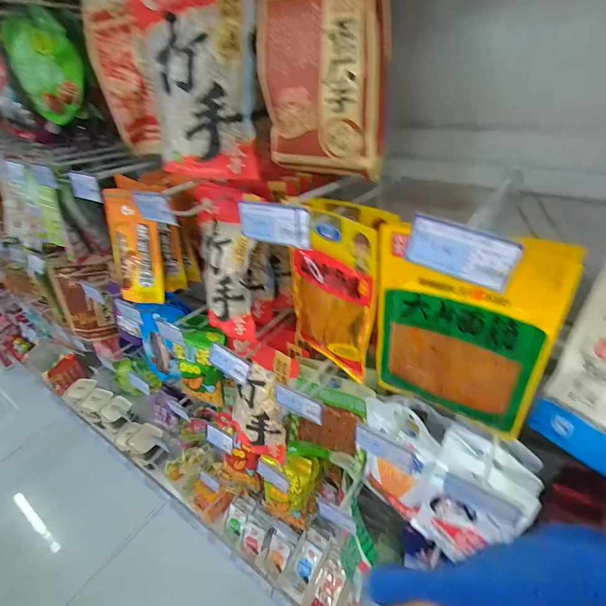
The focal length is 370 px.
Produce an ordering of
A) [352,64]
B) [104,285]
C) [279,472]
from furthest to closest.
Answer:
[104,285]
[279,472]
[352,64]

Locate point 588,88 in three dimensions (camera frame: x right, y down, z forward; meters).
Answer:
(0.372, -0.279, 0.477)

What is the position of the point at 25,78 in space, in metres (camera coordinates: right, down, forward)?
(-0.538, -0.436, 0.712)

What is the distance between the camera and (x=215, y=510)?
1.280m

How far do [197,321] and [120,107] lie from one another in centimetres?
40.3

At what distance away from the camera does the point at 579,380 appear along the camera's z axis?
1.351 ft

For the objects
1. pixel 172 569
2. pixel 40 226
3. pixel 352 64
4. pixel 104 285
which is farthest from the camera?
pixel 172 569

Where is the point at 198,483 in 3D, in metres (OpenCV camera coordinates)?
(-0.376, 0.655, 1.326)

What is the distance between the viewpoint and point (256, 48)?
43.6cm

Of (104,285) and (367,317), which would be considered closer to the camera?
(367,317)

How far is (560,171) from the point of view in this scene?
1.704ft

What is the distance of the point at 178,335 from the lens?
26.85 inches

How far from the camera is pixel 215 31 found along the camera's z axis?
18.19 inches

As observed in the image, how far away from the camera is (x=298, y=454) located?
80.2 centimetres

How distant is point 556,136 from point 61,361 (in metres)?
2.112

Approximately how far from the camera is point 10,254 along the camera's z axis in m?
1.161

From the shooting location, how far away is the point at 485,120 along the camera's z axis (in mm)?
552

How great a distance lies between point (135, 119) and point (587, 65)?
678 mm

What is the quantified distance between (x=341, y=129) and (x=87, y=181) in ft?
1.343

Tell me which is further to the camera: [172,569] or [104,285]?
[172,569]

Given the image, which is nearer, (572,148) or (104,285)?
(572,148)

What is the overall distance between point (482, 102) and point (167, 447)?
1.448 meters

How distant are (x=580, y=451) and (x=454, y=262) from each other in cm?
32.9
